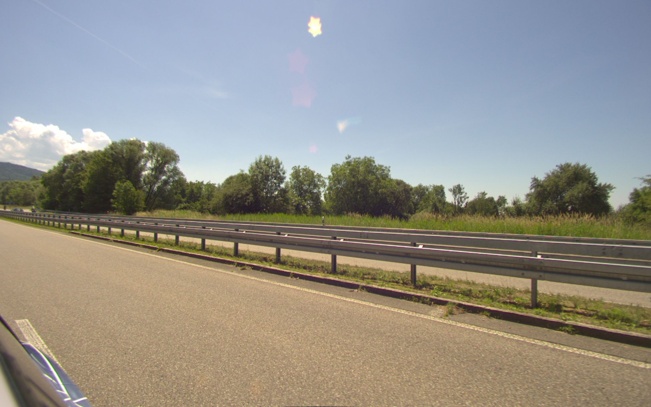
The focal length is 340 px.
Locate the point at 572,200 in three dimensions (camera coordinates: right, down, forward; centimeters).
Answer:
(3893, -30, 5233)

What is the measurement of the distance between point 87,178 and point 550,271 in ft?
297

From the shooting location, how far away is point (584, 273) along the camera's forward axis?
14.8 ft

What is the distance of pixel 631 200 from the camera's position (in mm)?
64913

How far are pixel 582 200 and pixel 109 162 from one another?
86.6 metres

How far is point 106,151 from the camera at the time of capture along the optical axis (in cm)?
7343

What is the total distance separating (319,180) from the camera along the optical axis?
7406 cm

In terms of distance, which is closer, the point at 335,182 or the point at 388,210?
the point at 388,210

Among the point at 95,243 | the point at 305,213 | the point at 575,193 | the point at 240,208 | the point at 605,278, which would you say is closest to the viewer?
the point at 605,278

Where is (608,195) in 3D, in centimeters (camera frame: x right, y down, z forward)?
(4679, -100, 5487)

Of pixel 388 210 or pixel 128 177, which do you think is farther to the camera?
pixel 128 177

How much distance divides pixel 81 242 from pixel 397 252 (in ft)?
49.5

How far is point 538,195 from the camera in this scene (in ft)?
185

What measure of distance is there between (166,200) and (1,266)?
74.4 metres

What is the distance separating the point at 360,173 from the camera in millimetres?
55060

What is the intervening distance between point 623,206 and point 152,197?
97.3 meters

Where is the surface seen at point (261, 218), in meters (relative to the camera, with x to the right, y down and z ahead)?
(-6.24, 1.69, 35.89)

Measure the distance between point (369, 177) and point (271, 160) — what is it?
18.5 metres

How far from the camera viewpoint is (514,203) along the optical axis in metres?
39.0

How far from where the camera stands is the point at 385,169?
200 feet

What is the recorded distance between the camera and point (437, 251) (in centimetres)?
572

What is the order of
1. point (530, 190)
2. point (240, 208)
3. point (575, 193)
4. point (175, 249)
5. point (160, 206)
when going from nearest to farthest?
1. point (175, 249)
2. point (240, 208)
3. point (575, 193)
4. point (530, 190)
5. point (160, 206)
